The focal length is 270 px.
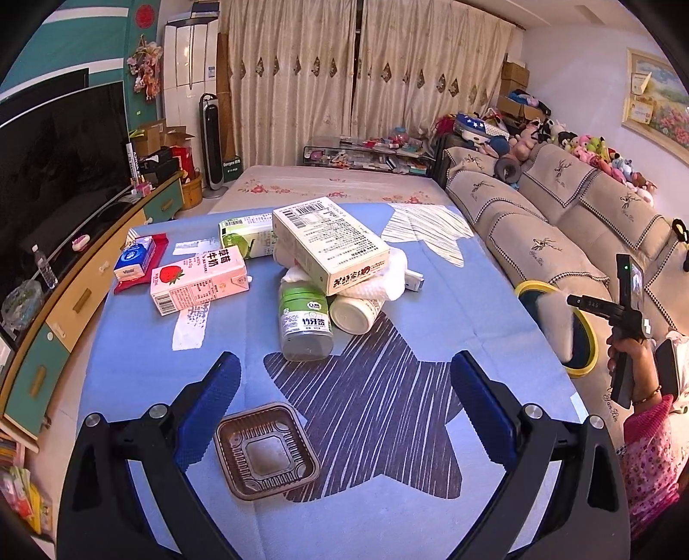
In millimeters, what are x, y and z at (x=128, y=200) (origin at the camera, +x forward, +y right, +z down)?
(1285, -1441, -562)

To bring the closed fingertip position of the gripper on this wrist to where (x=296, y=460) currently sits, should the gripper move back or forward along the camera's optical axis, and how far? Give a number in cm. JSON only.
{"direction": "forward", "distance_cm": 5.1}

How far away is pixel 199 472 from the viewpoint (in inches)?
6.18

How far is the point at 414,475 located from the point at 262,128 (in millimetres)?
2978

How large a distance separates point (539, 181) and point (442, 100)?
54.33 inches

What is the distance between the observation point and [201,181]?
206.3 cm

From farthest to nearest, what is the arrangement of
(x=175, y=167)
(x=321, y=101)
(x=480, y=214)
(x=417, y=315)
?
(x=321, y=101) > (x=175, y=167) > (x=480, y=214) > (x=417, y=315)

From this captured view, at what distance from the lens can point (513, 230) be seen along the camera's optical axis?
121.2cm

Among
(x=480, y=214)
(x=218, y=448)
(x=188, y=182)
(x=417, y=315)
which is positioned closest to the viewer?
(x=218, y=448)

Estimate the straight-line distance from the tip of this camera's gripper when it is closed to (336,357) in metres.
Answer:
0.139

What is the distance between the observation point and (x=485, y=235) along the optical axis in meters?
1.482

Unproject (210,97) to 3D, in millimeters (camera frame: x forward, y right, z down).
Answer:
(1666, -1138, -1617)

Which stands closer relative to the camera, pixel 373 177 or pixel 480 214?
pixel 480 214

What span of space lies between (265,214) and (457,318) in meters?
0.301

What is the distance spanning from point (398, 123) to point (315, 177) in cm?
125.4

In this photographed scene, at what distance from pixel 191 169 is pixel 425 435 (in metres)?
2.526

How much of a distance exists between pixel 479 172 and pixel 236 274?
2.086m

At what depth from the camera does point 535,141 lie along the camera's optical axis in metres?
1.625

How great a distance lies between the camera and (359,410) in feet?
0.728

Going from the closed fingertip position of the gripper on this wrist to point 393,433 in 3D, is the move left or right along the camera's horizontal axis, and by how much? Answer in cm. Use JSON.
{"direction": "right", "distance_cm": 4.7}

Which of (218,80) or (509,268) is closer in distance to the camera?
(509,268)

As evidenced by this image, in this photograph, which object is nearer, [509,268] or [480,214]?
[509,268]

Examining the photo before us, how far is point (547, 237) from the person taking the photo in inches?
42.79

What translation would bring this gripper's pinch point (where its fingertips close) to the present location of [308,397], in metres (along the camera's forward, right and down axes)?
(0.096, -0.031, 0.070)

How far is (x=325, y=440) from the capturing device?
19.8 cm

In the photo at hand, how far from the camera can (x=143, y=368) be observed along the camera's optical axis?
0.218m

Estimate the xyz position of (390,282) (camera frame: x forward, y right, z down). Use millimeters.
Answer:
(273, 51, -1)
